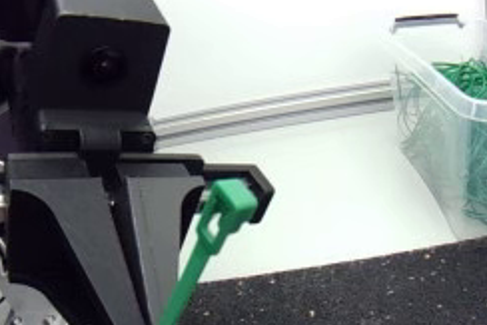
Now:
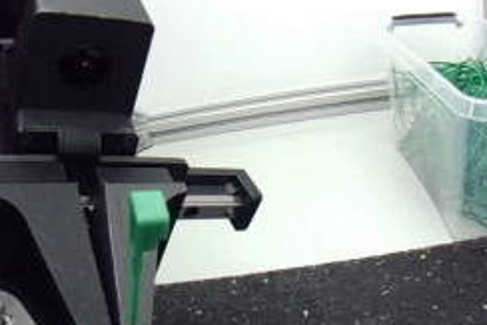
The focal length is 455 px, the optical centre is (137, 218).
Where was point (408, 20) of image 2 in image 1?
[410, 22]
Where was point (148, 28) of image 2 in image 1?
[165, 30]
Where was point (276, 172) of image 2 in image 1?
[283, 172]
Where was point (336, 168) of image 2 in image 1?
[340, 169]
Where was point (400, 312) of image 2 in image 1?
[405, 311]
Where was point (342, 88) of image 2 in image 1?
[346, 90]
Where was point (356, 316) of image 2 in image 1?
[361, 315]
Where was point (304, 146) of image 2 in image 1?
[309, 148]
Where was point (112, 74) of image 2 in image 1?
[130, 74]
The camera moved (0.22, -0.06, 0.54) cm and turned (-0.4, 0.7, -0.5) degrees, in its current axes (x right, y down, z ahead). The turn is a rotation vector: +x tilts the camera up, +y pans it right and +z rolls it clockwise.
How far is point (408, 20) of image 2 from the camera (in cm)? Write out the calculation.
In image 1: (410, 22)
Lens distortion: too large to triangulate
Estimated depth ≈ 48.8 cm
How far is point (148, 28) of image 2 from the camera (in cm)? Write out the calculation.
In image 1: (165, 30)
Lens distortion: too large to triangulate
Estimated depth ≈ 14.7 cm
